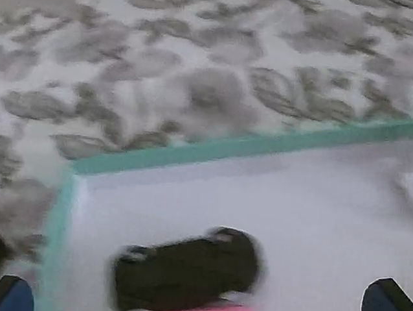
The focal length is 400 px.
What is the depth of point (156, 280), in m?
0.18
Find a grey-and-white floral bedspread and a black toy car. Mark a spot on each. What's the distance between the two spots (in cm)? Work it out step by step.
Grey-and-white floral bedspread: at (187, 69), depth ≈ 30.4 cm
Black toy car: at (187, 276), depth ≈ 18.1 cm
Difference in the image plane ≈ 12.5 cm
Depth difference = 30.4 - 18.1 = 12.3 cm
Total distance = √(difference in the image plane² + depth difference²) = √(12.5² + 12.3²) = 17.5 cm
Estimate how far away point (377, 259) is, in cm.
19.2
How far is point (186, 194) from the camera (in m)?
0.24
